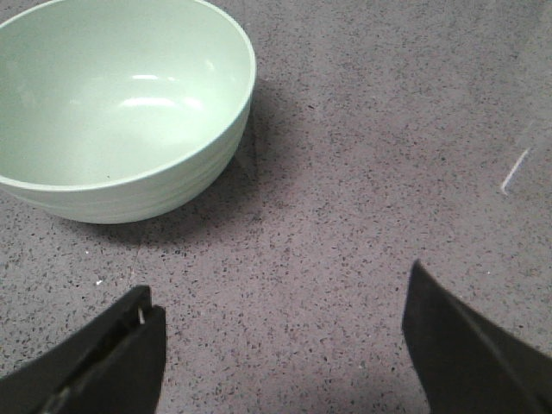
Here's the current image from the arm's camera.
**Along the viewing direction, how far away is the bowl at (125, 94)? Round it. Write numbers in words.**
thirty-seven centimetres

**I need to center on the bowl at (125, 94). Shift left or right?**
left

